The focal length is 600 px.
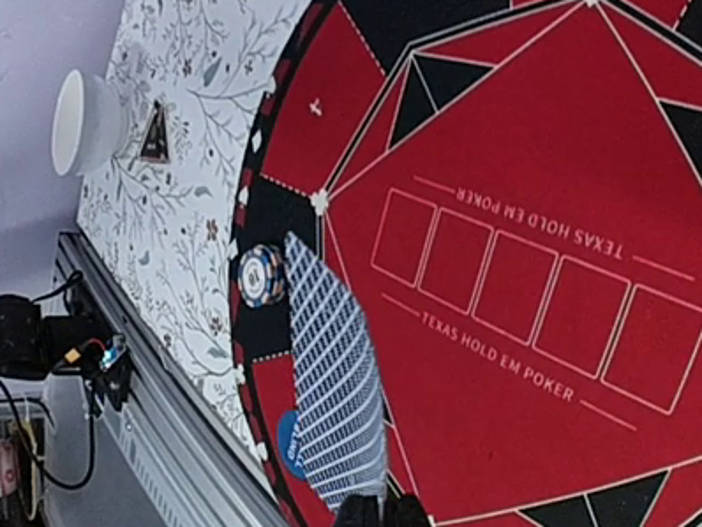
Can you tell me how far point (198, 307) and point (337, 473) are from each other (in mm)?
394

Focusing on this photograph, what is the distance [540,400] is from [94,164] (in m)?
0.524

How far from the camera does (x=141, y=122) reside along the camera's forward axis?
1.947 feet

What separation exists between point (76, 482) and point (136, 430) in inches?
11.15

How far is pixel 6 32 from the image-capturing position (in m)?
0.640

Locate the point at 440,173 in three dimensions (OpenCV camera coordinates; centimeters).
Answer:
(4.6, -4.6, 30.6)

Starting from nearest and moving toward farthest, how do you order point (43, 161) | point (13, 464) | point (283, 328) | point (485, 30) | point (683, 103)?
point (683, 103)
point (485, 30)
point (283, 328)
point (43, 161)
point (13, 464)

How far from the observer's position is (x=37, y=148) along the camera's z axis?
0.739 meters

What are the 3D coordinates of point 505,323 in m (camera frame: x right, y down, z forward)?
(0.073, 0.029, 0.278)

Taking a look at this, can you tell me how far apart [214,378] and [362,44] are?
286 millimetres

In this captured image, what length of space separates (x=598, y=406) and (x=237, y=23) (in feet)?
1.292

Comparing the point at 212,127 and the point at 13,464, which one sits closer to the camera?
the point at 212,127

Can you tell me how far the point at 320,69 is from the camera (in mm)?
378

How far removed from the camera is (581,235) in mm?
249

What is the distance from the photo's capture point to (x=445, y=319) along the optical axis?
0.999 feet

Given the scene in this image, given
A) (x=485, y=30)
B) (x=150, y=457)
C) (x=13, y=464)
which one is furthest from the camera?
(x=13, y=464)

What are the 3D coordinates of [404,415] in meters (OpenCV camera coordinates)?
(0.029, 0.084, 0.324)

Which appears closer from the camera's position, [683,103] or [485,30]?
[683,103]

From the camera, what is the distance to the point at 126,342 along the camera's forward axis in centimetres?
60.8

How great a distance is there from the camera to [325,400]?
117mm

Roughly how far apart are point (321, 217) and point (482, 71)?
0.140m

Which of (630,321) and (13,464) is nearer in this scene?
(630,321)

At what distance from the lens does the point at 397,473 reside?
32.7cm
